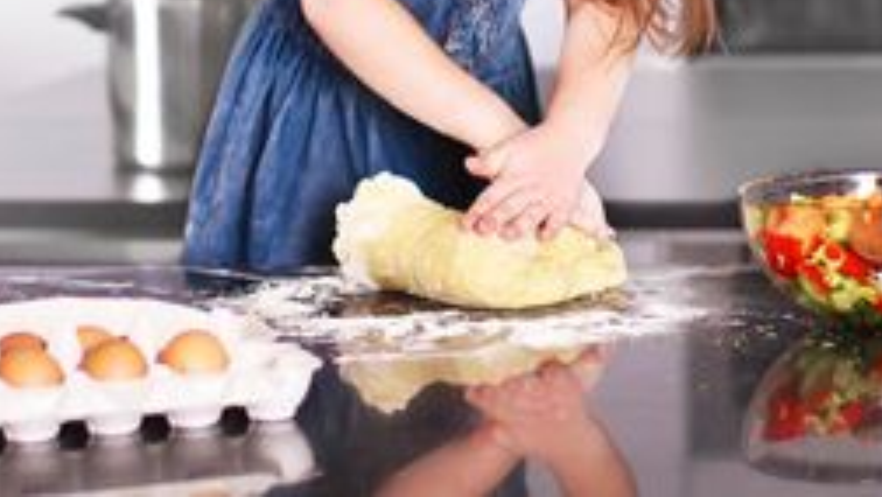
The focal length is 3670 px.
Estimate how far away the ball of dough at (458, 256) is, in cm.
244.5
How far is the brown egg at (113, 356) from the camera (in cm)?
210.0
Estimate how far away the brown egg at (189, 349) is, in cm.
210.5
